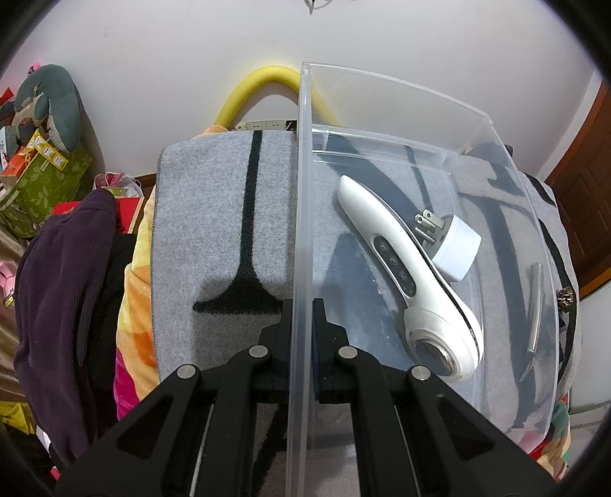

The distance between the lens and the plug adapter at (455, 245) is 12.7 cm.
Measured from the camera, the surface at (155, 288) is 14.5 cm away.
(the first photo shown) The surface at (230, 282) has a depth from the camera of 14.0 cm.
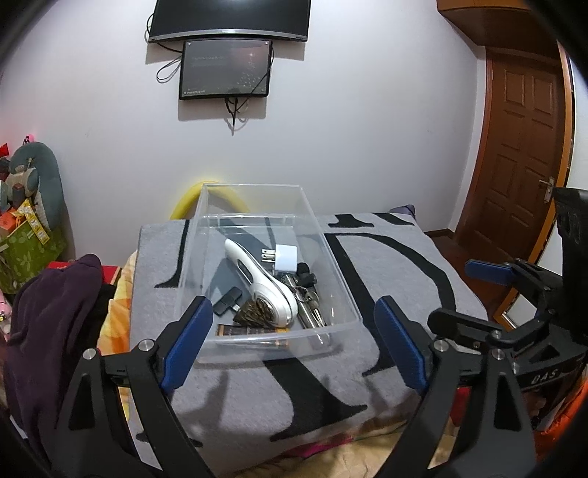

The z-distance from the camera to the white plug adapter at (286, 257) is 29.4 cm.
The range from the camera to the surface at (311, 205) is 133.6 cm.
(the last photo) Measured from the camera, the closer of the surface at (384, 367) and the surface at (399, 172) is the surface at (384, 367).
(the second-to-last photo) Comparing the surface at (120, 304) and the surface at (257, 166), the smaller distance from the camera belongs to the surface at (257, 166).
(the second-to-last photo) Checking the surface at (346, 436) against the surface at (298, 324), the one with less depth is the surface at (298, 324).
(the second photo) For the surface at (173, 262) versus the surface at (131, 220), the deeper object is the surface at (131, 220).
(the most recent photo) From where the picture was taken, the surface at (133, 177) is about 89.9 cm away.
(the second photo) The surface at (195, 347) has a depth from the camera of 8.5 cm.
